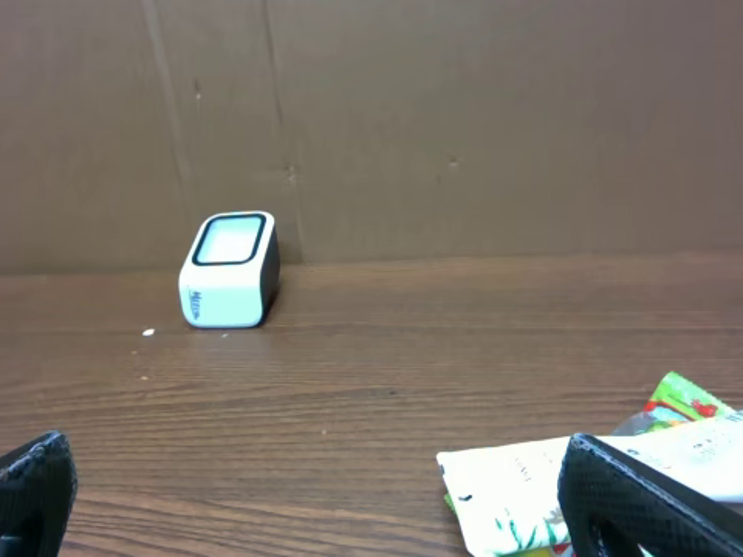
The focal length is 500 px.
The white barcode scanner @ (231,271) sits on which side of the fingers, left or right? left
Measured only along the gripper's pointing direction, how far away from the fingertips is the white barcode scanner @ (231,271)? 0.40 meters
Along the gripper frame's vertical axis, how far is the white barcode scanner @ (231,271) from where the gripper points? 0.14 meters down
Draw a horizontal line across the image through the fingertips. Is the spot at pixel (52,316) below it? no
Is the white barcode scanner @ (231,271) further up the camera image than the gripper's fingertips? yes
